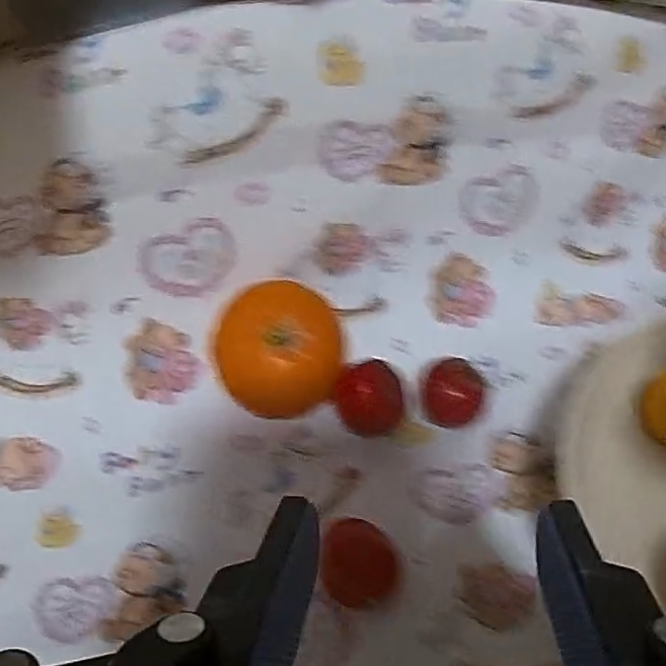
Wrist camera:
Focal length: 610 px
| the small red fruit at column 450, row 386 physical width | 2.3 cm |
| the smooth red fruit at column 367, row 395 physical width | 2.4 cm |
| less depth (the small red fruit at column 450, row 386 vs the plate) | The plate |
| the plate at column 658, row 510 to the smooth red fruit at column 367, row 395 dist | 10.5 cm |
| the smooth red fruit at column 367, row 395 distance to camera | 20.6 cm |
